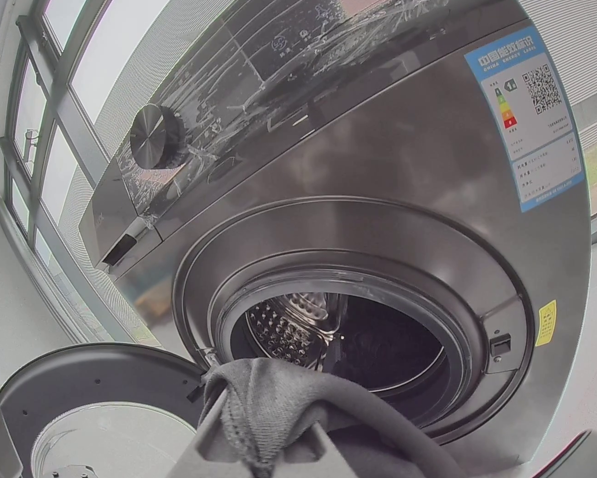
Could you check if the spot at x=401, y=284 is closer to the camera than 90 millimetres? no
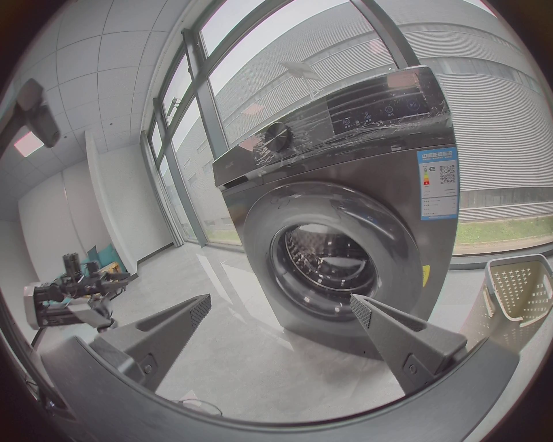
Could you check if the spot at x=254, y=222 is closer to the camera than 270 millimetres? no
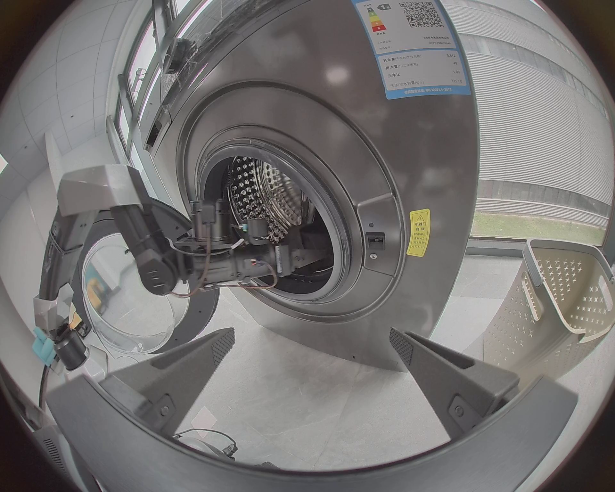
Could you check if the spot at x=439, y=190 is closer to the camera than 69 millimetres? no
